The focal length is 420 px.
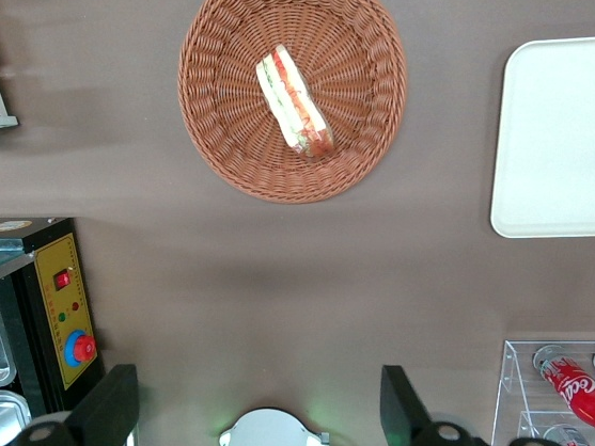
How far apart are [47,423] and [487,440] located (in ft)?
2.629

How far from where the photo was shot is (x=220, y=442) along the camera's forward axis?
0.742 m

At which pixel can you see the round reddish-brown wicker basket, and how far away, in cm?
[216,138], 58.7 cm

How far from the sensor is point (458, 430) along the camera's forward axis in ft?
0.338

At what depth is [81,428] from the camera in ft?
0.359

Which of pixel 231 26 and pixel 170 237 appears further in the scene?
pixel 170 237

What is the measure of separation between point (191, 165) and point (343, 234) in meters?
0.251

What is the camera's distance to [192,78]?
55.3cm

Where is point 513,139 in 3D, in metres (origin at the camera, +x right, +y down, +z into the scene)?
(0.299, -0.116, 0.579)

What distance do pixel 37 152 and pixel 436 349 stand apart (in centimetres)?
70.6

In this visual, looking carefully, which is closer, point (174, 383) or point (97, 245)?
point (97, 245)

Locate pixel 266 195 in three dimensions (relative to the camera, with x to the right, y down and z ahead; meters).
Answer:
(-0.043, -0.037, 0.575)

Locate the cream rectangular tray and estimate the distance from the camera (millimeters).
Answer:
(568,138), 573 millimeters

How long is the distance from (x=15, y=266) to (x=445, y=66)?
0.623m

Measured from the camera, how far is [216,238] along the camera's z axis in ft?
2.137

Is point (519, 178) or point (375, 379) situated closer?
point (519, 178)

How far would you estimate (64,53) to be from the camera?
593 millimetres

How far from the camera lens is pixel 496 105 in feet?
1.865

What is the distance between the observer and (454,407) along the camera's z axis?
0.703 metres

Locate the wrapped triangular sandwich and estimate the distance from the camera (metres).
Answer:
(294, 100), 0.497 metres
